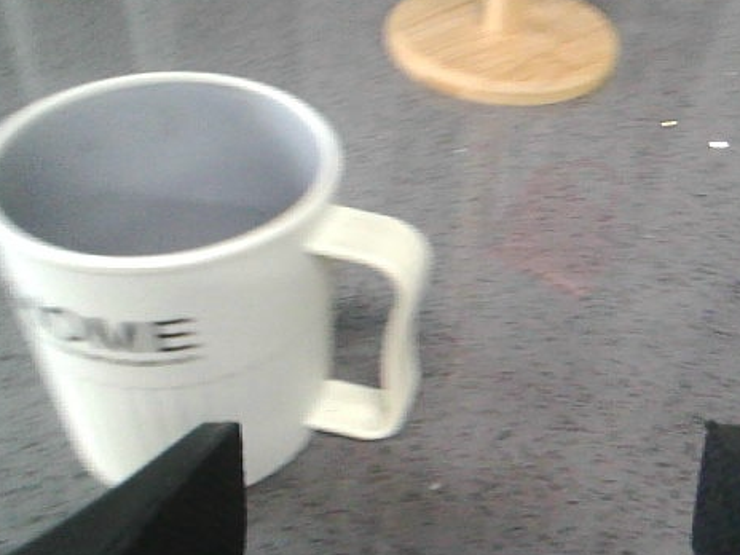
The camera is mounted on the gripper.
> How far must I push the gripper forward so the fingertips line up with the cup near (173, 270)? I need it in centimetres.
5.8cm
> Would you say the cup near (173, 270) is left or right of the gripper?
Left
